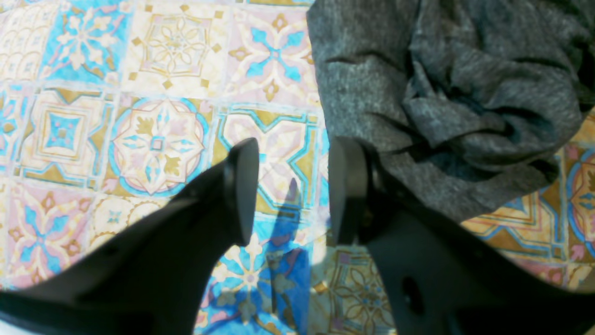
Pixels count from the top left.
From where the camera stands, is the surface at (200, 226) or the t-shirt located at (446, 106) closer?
The surface at (200, 226)
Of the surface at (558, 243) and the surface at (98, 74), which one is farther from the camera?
The surface at (98, 74)
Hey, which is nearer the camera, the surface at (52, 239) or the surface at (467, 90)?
The surface at (467, 90)
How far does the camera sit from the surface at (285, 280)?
0.187 meters
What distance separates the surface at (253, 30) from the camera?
0.217 meters
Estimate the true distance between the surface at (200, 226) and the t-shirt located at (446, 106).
0.159 meters
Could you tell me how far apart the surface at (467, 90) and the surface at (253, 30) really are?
0.175 meters
